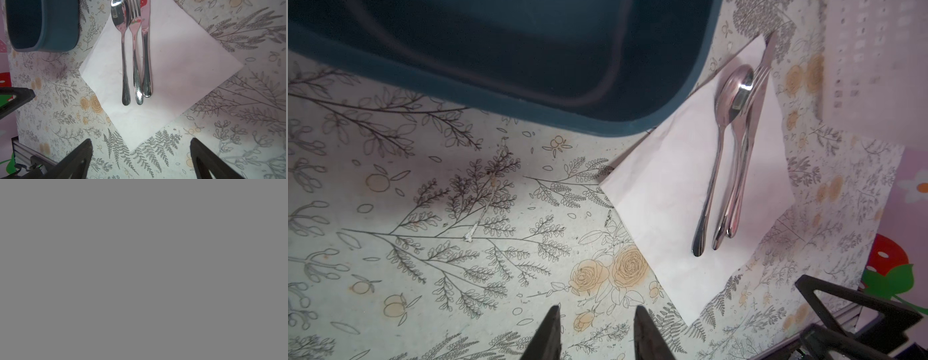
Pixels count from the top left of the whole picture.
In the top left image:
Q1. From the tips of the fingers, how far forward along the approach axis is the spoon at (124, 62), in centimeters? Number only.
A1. 11.1

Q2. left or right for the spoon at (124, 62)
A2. left

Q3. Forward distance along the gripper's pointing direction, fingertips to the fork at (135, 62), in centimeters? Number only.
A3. 10.1

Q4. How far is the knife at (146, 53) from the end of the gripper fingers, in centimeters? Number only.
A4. 11.5

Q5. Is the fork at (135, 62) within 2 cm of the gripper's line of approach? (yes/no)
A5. no

